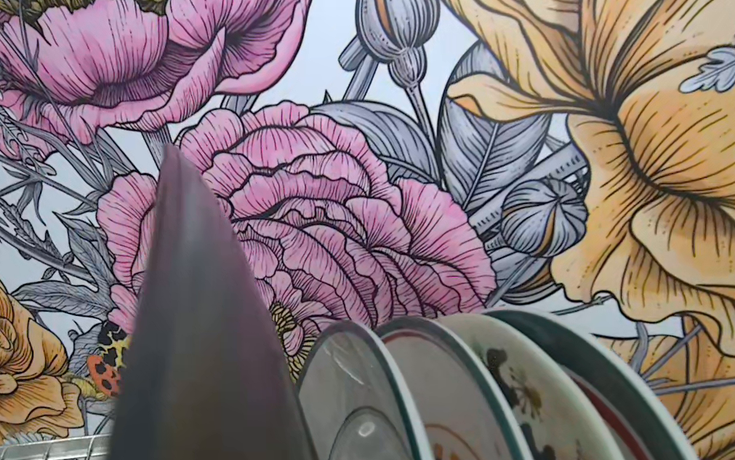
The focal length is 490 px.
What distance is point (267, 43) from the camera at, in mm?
about 322 mm

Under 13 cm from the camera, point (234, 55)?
no

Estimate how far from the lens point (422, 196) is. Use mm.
about 338 mm

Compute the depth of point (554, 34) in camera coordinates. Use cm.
about 29.4 cm

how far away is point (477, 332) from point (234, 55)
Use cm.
about 23.6 cm

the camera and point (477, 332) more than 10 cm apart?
yes

